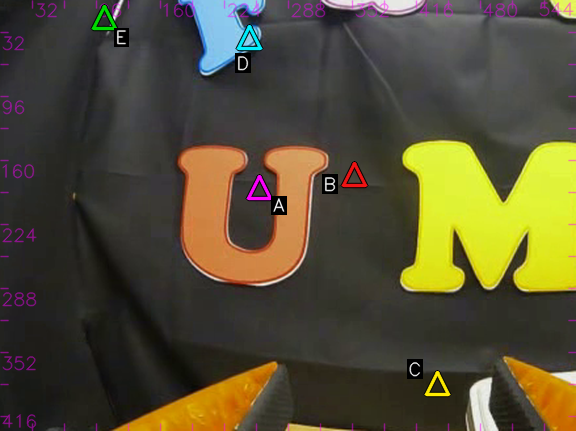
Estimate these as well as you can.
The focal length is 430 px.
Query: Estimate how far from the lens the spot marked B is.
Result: 66.9cm
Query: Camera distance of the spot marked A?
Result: 72.7cm
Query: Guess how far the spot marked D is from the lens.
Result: 78.2cm
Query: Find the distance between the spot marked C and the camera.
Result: 60.2cm
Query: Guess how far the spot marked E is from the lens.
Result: 88.3cm
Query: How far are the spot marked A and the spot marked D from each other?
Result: 36.0cm
